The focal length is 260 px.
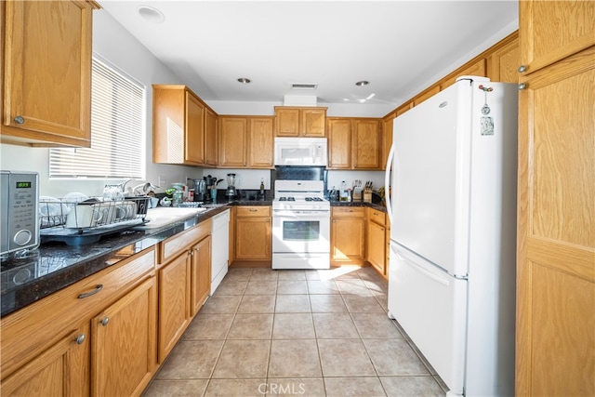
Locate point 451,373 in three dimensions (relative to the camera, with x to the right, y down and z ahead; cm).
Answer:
(80, 91, 133)

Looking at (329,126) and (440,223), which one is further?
(329,126)

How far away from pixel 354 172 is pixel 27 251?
12.4ft

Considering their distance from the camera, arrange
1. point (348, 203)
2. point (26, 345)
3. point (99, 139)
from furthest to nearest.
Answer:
point (348, 203) → point (99, 139) → point (26, 345)

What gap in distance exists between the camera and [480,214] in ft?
4.30

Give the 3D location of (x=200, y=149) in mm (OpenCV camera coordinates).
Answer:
(-1133, -575, 2992)

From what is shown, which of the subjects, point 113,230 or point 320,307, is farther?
point 320,307

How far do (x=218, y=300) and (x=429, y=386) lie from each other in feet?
6.10

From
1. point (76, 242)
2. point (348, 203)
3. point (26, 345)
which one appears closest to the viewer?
point (26, 345)

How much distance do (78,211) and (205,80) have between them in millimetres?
2563

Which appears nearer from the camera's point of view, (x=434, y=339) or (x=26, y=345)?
(x=26, y=345)

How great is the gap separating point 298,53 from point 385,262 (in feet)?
7.95

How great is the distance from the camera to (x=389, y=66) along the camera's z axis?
2.71 metres

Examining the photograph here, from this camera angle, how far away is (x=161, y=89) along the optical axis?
8.25 ft

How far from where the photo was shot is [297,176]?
13.0 feet

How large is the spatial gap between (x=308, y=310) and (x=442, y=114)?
1.89 metres

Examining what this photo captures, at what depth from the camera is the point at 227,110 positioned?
3.98 m

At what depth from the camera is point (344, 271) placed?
3420mm

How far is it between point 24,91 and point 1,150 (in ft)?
1.51

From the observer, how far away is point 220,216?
273cm

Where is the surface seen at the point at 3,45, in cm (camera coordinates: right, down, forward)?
(-100, -52, 87)

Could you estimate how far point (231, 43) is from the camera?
7.44 ft

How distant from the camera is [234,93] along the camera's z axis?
3.58m
